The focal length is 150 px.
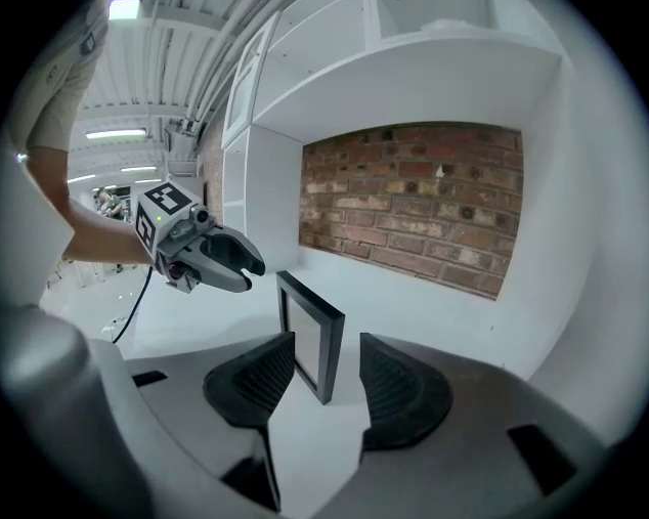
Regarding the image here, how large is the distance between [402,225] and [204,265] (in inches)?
20.38

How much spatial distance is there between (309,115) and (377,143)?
0.820 ft

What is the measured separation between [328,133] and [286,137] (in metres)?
0.156

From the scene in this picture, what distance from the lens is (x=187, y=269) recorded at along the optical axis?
0.519ft

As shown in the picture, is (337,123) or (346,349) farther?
(337,123)

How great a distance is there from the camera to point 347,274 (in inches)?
21.09

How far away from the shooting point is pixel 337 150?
0.553 metres

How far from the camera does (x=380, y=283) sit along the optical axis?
461 millimetres

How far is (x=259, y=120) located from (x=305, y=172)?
0.345 m

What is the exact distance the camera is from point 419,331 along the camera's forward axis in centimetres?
30.6

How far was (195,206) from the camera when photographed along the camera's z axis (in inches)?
6.85

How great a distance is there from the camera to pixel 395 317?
0.355 metres

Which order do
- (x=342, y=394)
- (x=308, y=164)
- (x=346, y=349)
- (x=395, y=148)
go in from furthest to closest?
(x=308, y=164) > (x=395, y=148) > (x=346, y=349) > (x=342, y=394)

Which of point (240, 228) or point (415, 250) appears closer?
point (415, 250)

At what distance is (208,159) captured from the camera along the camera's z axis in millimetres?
1876

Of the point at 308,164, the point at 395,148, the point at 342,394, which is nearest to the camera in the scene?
the point at 342,394

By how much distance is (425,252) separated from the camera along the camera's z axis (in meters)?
0.437

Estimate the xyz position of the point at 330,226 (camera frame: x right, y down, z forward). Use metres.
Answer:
(0.024, -0.141, 0.656)

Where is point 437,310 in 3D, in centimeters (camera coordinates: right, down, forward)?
(30.5, 13.8, 35.2)

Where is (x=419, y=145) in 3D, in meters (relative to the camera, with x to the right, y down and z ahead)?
(0.294, -0.352, 0.371)

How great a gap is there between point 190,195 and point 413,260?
1.887ft

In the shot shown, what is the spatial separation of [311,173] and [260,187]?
0.292 m

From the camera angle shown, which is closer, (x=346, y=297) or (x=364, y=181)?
(x=346, y=297)
